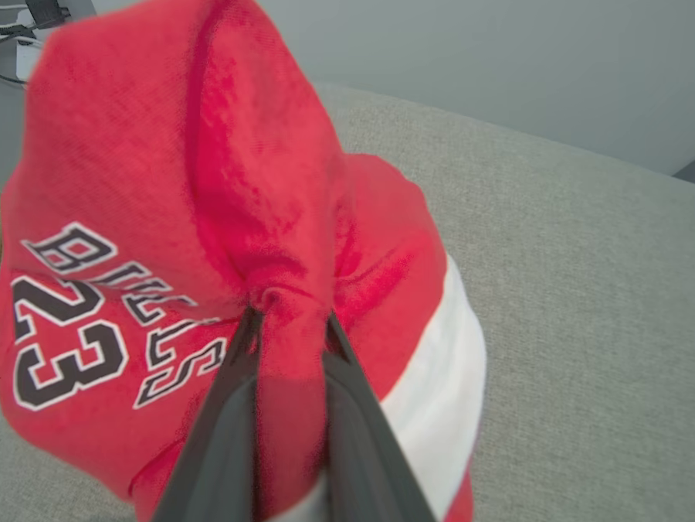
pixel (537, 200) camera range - 27.8 cm
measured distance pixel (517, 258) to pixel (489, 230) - 2.4 cm
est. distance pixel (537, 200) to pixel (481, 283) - 8.8 cm
